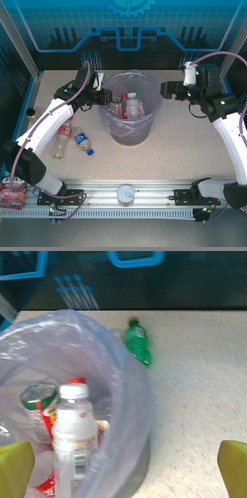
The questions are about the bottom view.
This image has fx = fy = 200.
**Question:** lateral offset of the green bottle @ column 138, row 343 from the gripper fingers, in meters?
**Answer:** right 0.036 meters

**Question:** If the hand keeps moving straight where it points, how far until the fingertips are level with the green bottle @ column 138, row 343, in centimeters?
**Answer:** approximately 41.1 centimeters

